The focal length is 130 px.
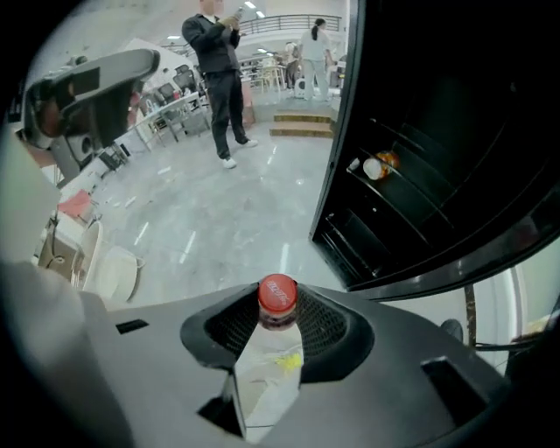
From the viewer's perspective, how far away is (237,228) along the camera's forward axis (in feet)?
2.83

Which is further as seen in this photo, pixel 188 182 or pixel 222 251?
pixel 188 182

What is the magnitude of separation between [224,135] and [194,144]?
124.7 centimetres

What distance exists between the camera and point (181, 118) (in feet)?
6.62

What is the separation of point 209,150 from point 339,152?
1.94 m

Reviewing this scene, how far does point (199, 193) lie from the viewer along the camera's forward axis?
1.09 m

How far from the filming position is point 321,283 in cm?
64.9

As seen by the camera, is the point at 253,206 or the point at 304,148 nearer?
the point at 253,206

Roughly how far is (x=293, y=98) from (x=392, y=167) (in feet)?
10.35

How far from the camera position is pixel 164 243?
822mm

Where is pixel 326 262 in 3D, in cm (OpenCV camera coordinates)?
(25.7, 22.3, 68.3)

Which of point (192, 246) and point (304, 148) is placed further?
point (304, 148)

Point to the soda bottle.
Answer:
(277,302)

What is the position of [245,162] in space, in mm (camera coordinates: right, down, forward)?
(-368, -632, 1319)

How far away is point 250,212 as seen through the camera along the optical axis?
935 millimetres

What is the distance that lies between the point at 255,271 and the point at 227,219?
43.7 cm

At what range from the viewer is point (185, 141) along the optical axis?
205.8cm

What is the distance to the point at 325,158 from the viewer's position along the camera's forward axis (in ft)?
4.22
